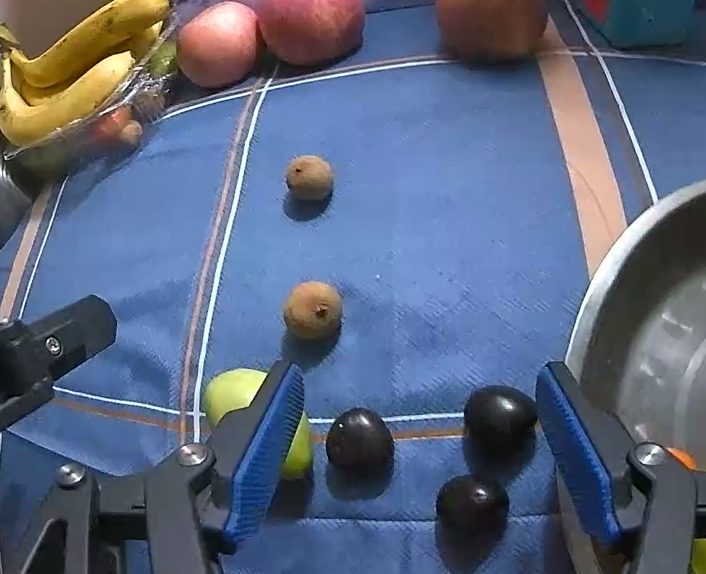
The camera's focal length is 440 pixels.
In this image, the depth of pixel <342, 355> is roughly 19.7 cm.
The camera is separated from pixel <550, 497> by 14.7 cm.
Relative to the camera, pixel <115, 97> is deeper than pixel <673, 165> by 7.1 cm.
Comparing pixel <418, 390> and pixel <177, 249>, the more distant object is pixel <177, 249>.
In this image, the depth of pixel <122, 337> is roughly 23.6 cm.
